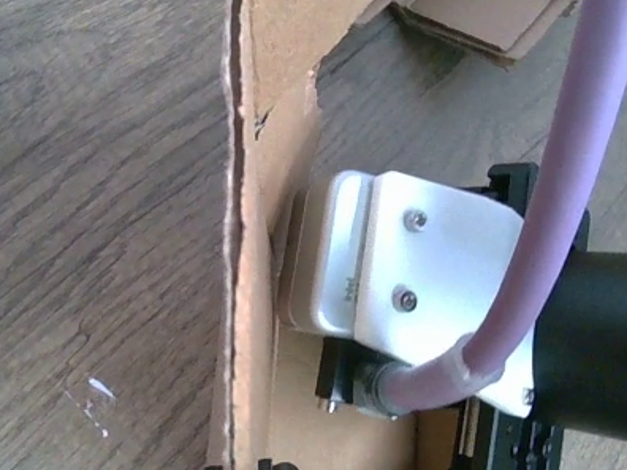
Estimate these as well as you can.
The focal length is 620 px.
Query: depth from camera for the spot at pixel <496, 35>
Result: Somewhere near 0.332 m.
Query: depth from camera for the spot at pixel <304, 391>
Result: Somewhere near 0.264 m.
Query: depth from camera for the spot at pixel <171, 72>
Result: Somewhere near 0.282 m.
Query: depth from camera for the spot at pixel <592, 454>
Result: Somewhere near 0.336 m.
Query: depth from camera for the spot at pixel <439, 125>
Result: Somewhere near 0.345 m.
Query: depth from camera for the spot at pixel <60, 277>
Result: Somewhere near 0.237 m.
